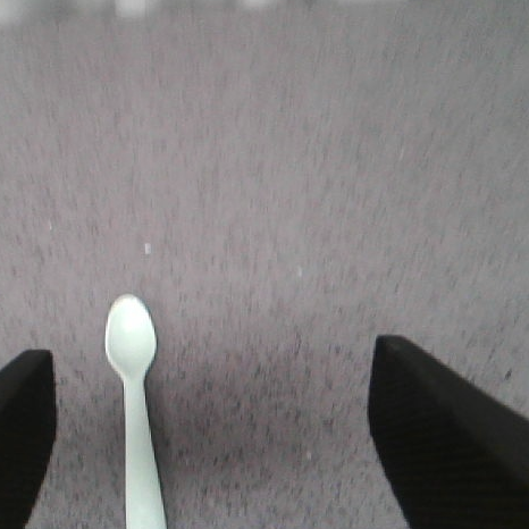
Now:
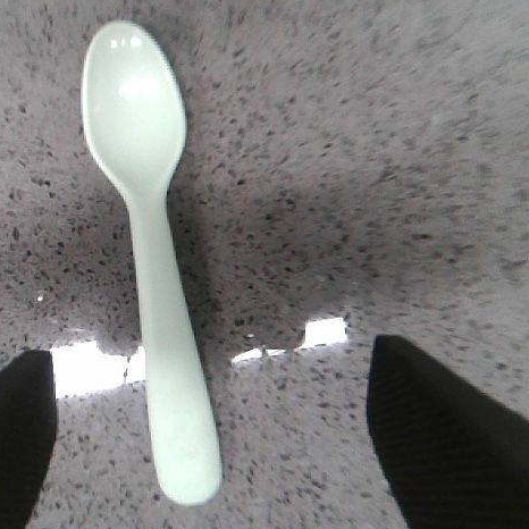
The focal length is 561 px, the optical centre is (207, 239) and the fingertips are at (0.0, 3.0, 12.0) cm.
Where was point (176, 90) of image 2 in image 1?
[152, 328]
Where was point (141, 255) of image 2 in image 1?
[128, 408]
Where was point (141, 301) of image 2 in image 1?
[126, 435]
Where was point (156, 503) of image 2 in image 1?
out of view
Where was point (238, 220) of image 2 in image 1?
[181, 394]
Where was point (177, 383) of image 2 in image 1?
[143, 484]
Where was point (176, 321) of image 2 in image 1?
[144, 446]
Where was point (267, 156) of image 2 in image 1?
[197, 360]
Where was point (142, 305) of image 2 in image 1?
[126, 438]
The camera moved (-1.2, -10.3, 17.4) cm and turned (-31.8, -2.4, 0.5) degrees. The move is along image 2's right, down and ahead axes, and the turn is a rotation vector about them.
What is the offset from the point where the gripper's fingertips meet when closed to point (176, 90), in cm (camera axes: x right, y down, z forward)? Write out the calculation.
In image 1: (152, 328)
Lens distortion: small
Without the rotation = (152, 328) rotated by (31.8, 2.4, -0.5) degrees = (173, 4)
Parallax in y = 4 - 90 = -86 px
Pixels from centre = 4 - 239 = -235 px
Depth = (focal length * move down - pixels from centre * move ahead) / parallax = (561 * (-10.3) - (-235) * 17.4) / (-86) = (-5778.3 - (-4089)) / (-86) = -1689.3 / (-86) = 19.6 cm
Right of the camera = (x - centre x) * depth / focal length = (176 - 207) * 19.6 / 561 = -1.1 cm
Down from the camera = (y - centre y) * depth / focal length = (90 - 239) * 19.6 / 561 = -5.2 cm
From the fingertips = (right, down, depth) - fingertips = (-1.1, -5.2, 19.6) - (0.0, 3.0, 12.0) = (-1.1, -8.2, 7.6) cm
Is that point where the fingertips would close? no
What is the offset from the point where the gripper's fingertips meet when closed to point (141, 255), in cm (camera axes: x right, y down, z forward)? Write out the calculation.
In image 1: (128, 408)
Lens distortion: small
Without the rotation = (128, 408) rotated by (31.8, 2.4, -0.5) degrees = (153, 89)
Parallax in y = 89 - 255 = -166 px
Pixels from centre = 89 - 239 = -150 px
Depth = (focal length * move down - pixels from centre * move ahead) / parallax = (561 * (-10.3) - (-150) * 17.4) / (-166) = (-5778.3 - (-2610)) / (-166) = -3168.3 / (-166) = 19.1 cm
Right of the camera = (x - centre x) * depth / focal length = (141 - 207) * 19.1 / 561 = -2.2 cm
Down from the camera = (y - centre y) * depth / focal length = (255 - 239) * 19.1 / 561 = 0.5 cm
From the fingertips = (right, down, depth) - fingertips = (-2.2, 0.5, 19.1) - (0.0, 3.0, 12.0) = (-2.2, -2.5, 7.1) cm
Is that point where the fingertips would close? no
